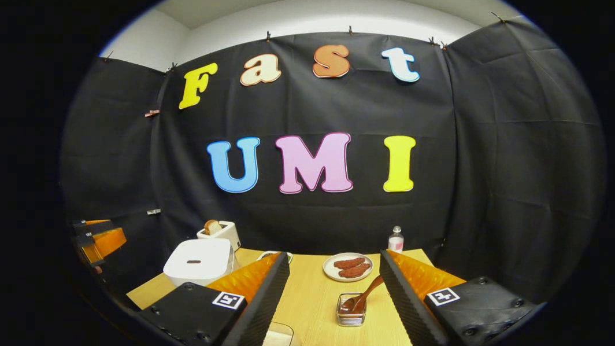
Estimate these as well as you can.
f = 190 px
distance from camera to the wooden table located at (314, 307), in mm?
That's 427 mm.
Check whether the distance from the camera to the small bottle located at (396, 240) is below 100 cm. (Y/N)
Y
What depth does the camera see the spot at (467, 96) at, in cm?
Approximately 63.9 cm.
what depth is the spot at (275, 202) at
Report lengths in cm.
It's about 91.4 cm away.
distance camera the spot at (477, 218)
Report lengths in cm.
I'd estimate 57.1 cm.
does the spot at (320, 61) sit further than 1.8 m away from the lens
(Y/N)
N
